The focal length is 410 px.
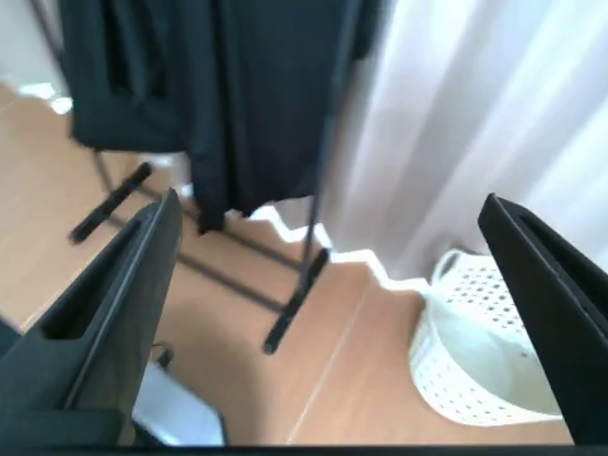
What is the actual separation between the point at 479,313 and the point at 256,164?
0.864m

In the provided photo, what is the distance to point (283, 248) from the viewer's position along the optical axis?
137.7cm

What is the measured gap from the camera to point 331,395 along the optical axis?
1.163 m

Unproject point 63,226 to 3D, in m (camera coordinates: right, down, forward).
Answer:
(-0.790, -0.007, 1.327)

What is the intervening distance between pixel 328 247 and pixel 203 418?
28.65 inches

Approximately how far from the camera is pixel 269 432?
1095mm

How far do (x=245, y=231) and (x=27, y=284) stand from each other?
0.674m

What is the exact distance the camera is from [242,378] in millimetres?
1168

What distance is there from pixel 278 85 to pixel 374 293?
795mm

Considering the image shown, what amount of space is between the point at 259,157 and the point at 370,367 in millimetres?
712

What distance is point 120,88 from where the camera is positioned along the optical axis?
2.312ft

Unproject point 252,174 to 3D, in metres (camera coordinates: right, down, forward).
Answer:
(-0.117, -0.123, 0.928)

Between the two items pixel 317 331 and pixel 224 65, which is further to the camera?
pixel 317 331

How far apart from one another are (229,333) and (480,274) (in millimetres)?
779

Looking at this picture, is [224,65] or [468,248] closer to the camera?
[224,65]

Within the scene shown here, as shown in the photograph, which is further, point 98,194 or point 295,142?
point 98,194

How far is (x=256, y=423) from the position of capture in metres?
1.105

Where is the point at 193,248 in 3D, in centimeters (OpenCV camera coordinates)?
(-36.8, 6.9, 134.9)

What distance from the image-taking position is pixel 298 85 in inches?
30.61

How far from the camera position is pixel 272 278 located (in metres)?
1.316

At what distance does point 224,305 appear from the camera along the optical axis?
1274mm
